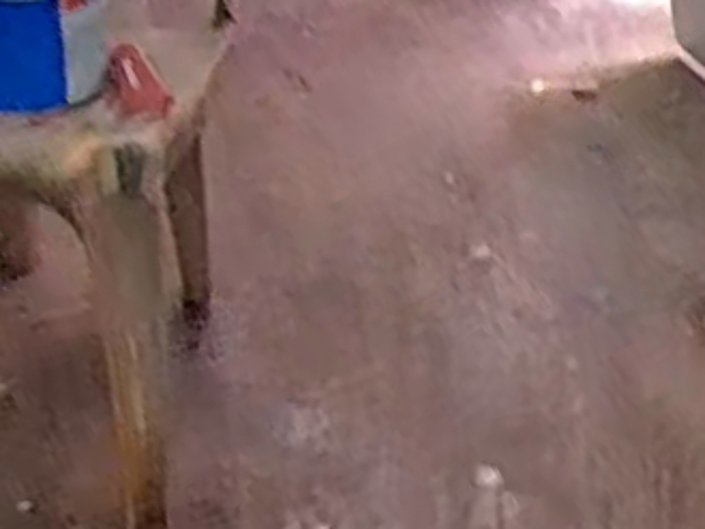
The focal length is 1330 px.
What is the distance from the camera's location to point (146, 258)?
4.334 ft

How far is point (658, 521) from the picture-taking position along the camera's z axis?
1358 millimetres

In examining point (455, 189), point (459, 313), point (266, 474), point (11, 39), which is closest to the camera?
point (11, 39)

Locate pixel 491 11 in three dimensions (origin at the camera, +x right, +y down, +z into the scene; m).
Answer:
(0.239, -0.434, 2.278)

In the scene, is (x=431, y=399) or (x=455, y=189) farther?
(x=455, y=189)

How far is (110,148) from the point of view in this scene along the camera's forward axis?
116.0 centimetres

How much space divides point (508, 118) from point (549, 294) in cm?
50.2

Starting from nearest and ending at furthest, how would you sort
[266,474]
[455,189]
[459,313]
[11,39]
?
[11,39] < [266,474] < [459,313] < [455,189]

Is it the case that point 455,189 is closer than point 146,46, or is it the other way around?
point 146,46

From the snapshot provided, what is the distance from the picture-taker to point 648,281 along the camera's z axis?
5.650 feet

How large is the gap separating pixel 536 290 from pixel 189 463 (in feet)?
1.750

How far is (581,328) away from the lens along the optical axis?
1.618 m

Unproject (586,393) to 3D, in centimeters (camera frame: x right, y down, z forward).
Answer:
(26.8, 14.7, 151.8)

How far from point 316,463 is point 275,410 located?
76 millimetres

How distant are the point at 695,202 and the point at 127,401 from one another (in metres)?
0.931

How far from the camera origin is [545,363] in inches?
61.54

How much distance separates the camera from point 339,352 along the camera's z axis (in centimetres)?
155.7

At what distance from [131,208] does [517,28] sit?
44.77 inches

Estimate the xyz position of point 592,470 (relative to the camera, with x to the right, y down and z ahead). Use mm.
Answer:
(257, 221, 1419)

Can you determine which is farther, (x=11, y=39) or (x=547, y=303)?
(x=547, y=303)

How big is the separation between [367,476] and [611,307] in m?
0.463

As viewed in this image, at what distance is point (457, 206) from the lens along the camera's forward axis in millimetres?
1798

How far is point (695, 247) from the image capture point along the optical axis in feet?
6.072
